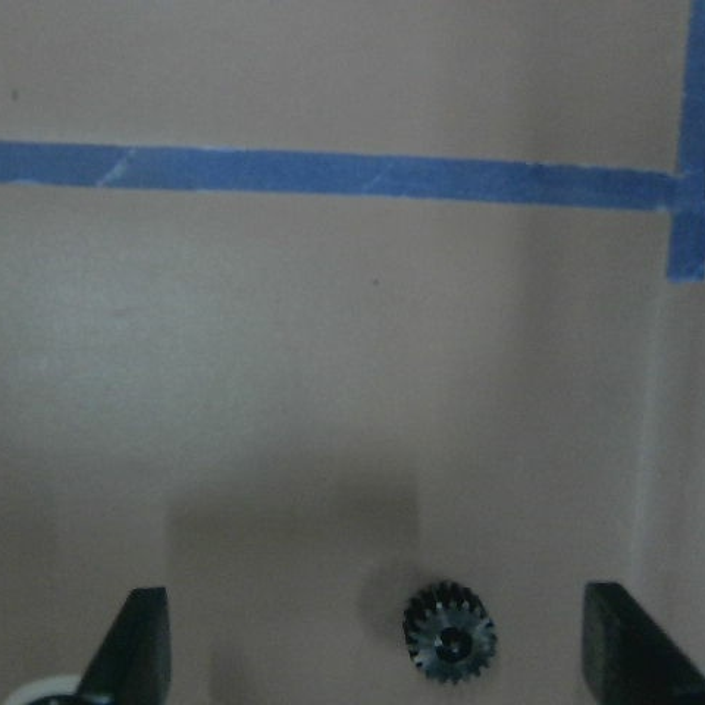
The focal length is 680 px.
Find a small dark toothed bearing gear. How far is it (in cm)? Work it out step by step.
Pixel: (447, 624)
Edge pixels: (407, 646), (489, 618)
Apparent size = sqrt((489 - 407)**2 + (646 - 618)**2) = 87 px
Real size ~ 2.1 cm
Distance = focal length * real size / apparent size = 680 * 2.1 / 87 = 16.4 cm
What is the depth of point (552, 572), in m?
0.175
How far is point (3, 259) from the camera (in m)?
0.164
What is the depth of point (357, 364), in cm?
16.8
